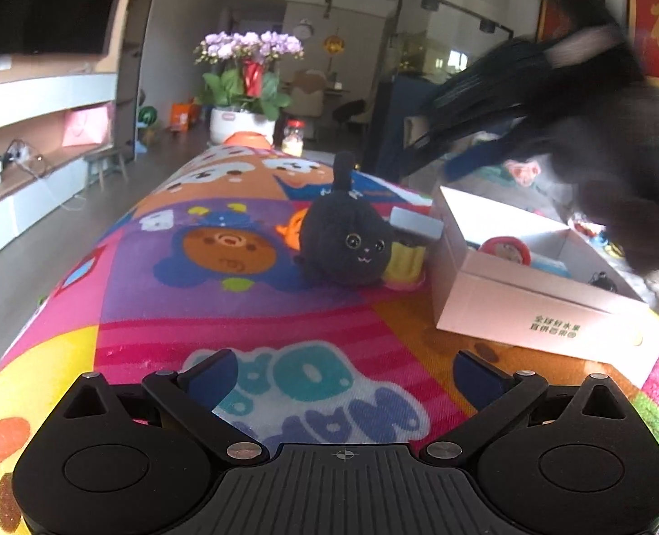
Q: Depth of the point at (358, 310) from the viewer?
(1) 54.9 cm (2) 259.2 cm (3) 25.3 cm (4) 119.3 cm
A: (3) 25.3 cm
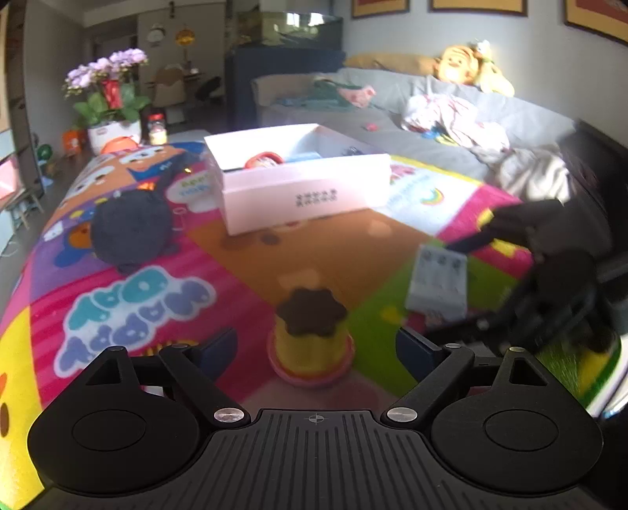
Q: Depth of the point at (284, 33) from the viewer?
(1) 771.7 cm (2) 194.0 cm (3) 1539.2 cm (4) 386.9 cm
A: (2) 194.0 cm
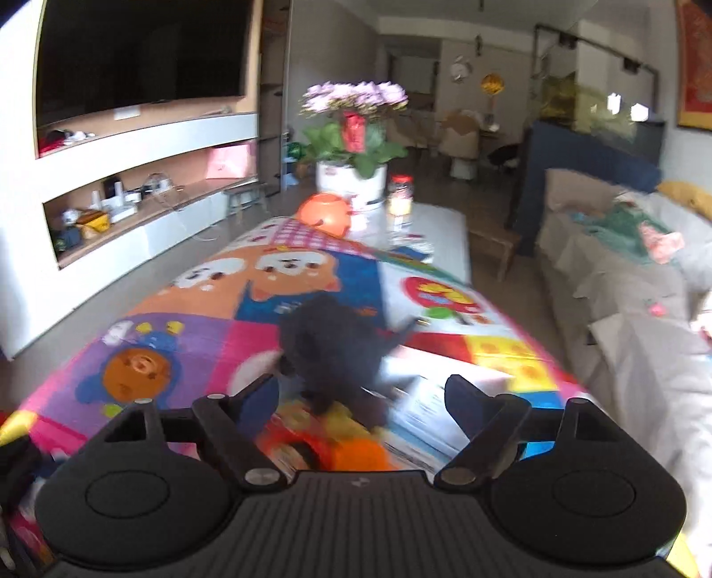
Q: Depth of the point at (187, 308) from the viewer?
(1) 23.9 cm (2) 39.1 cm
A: (2) 39.1 cm
